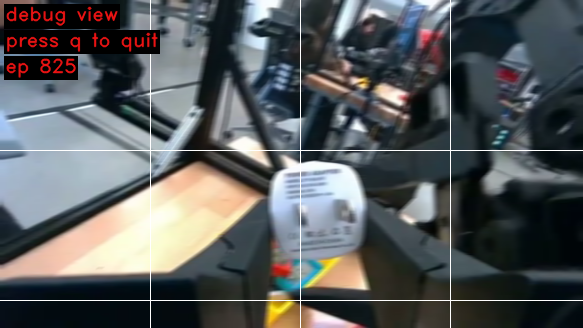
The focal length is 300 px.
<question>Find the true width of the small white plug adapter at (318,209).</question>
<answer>3.0 cm</answer>
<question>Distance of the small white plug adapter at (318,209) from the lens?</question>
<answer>9.4 cm</answer>
